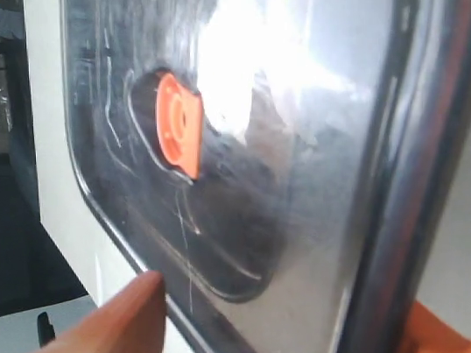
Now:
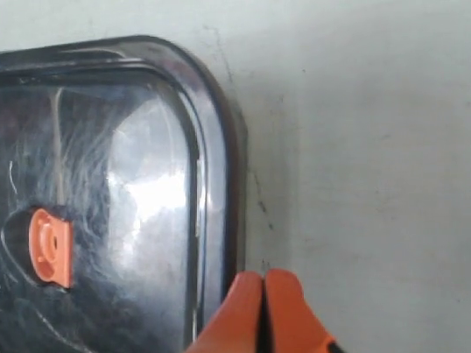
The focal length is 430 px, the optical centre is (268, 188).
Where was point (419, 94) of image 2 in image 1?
out of view
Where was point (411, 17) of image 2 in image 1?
out of view
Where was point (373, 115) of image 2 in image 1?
out of view
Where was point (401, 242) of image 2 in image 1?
out of view
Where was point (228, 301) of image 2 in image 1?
on the gripper
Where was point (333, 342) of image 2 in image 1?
on the gripper
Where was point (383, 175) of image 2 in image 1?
out of view
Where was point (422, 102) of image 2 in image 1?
out of view
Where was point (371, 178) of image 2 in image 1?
out of view
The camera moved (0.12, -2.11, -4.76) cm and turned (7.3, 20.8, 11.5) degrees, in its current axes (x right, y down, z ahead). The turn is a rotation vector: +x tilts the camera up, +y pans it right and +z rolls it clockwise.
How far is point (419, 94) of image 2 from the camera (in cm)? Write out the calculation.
Same point in image 1: out of view, so can't triangulate
Depth: about 16.1 cm
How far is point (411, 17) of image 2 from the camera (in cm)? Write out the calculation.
Same point in image 1: out of view, so can't triangulate
Depth: about 15.9 cm
